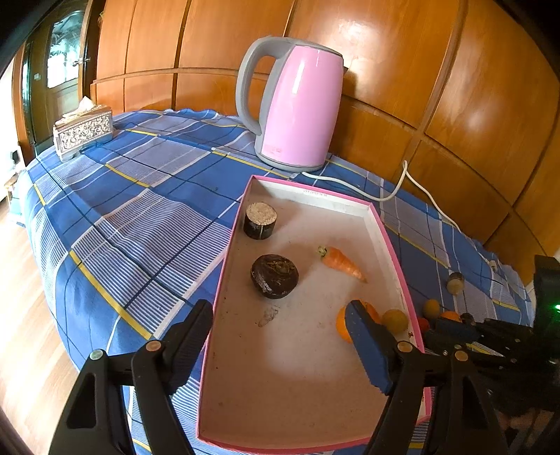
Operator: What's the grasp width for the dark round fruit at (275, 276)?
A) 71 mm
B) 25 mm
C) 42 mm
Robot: C)
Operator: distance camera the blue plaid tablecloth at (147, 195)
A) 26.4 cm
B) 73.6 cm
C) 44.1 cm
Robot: A)
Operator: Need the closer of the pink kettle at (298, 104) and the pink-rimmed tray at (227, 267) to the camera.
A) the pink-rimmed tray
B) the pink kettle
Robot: A)
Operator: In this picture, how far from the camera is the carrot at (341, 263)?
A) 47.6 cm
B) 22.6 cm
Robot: B)
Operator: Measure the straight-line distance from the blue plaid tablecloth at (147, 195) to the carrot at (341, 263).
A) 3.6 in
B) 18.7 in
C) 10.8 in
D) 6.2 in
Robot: C)
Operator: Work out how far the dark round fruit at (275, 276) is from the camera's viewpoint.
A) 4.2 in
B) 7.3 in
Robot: B)
